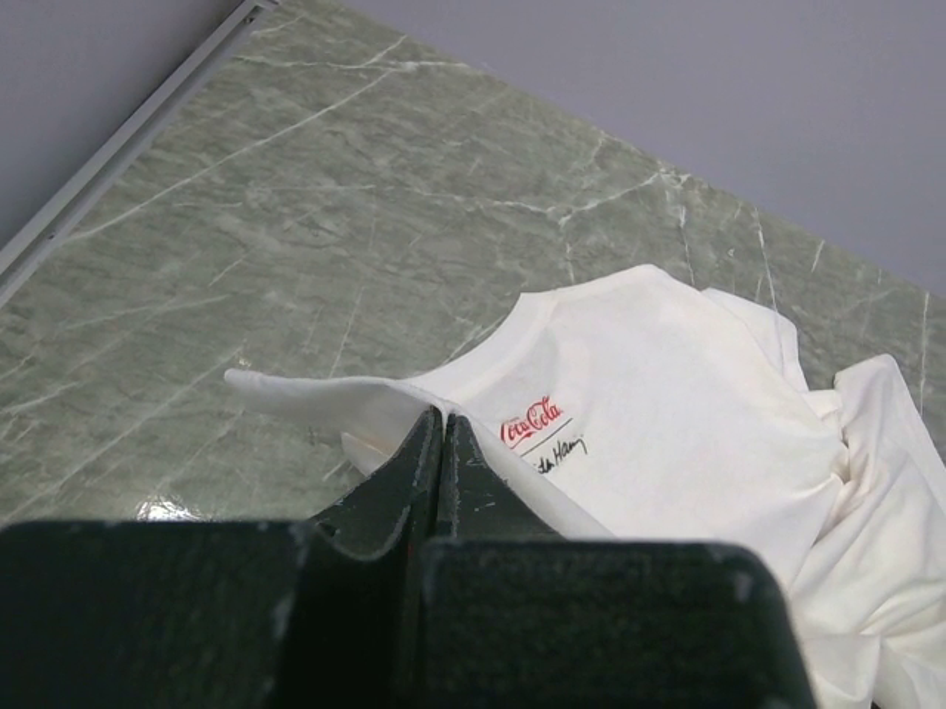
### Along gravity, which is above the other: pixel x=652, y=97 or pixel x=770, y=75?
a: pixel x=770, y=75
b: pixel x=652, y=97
a

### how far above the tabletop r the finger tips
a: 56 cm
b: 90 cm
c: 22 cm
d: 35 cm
c

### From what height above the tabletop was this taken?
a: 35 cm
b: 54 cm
a

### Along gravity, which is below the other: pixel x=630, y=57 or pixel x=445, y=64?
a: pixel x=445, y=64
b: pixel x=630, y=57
a

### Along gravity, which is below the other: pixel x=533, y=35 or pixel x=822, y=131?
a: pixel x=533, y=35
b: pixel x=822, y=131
a

